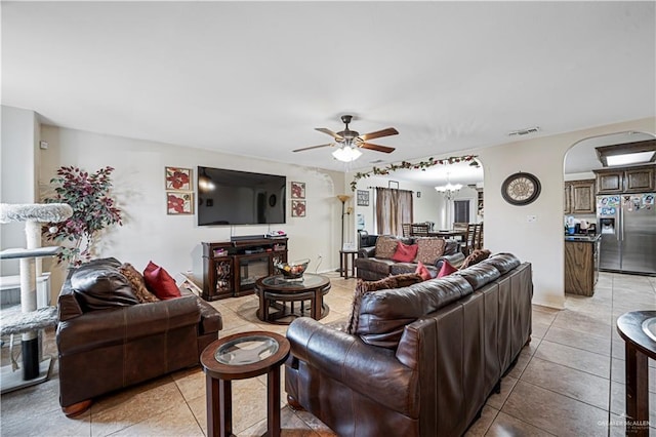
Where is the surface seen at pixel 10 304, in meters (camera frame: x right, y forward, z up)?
(-2.89, 2.59, -0.78)

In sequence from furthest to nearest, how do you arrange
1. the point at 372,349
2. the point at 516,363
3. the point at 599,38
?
the point at 516,363 → the point at 599,38 → the point at 372,349

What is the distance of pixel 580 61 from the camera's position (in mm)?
2047

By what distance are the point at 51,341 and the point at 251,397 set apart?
2.37m

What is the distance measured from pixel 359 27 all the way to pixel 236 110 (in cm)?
174

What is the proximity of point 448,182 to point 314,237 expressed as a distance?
4846mm

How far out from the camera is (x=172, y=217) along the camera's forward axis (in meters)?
4.27

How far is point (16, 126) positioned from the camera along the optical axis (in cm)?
286

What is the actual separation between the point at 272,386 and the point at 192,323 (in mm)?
1136

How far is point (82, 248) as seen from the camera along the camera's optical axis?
3.57 meters

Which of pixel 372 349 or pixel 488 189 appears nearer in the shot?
pixel 372 349

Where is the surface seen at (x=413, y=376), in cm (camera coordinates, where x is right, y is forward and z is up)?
(36, 120, -67)

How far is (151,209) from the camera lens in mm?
4070

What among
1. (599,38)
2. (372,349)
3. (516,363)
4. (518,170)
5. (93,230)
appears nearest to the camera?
(372,349)

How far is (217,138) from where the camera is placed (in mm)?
4055

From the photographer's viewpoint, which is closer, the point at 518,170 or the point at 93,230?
the point at 93,230

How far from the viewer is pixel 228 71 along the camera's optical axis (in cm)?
220

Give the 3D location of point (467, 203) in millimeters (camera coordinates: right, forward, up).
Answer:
(5041, 10227, 535)

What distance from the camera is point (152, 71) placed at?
7.15ft

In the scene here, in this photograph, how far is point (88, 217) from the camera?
11.2ft

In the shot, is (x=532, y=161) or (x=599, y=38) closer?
(x=599, y=38)

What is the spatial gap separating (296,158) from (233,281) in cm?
245

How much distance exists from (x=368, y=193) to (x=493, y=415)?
609cm
